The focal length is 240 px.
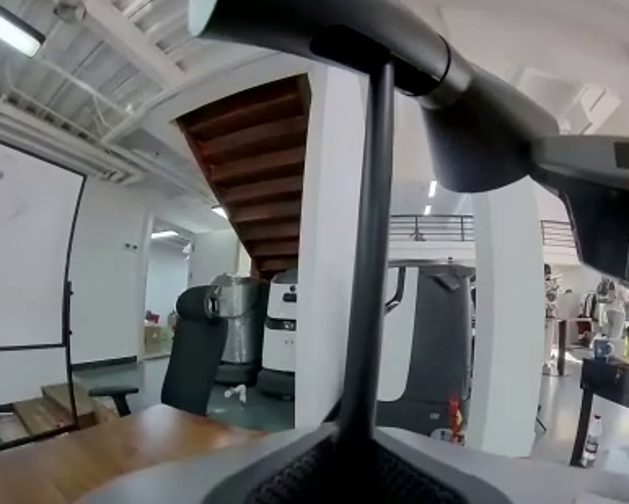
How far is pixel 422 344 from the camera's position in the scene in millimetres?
1154

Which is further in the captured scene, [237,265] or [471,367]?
[237,265]

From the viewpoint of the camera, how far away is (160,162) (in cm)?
266.2

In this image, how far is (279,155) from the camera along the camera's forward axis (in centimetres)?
241.2

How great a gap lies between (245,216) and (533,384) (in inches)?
117.27

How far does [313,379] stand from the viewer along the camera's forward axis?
1.117 metres

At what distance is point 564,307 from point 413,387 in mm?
7865

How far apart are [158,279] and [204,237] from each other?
40.31 inches

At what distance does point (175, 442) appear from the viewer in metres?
0.427

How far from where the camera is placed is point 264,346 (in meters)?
1.997

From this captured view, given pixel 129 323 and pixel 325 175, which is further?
pixel 129 323

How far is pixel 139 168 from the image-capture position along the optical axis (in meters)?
2.676

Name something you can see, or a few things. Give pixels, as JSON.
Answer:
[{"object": "stem", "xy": [364, 385]}]

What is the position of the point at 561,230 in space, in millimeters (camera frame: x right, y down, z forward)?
(7184, -1051, 5314)

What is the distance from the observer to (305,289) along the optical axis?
1.232 metres

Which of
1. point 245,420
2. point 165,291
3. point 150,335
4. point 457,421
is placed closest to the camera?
point 457,421

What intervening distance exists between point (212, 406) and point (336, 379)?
3.231 ft

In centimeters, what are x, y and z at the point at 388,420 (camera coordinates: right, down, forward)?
(39.6, 91.6, 110.1)
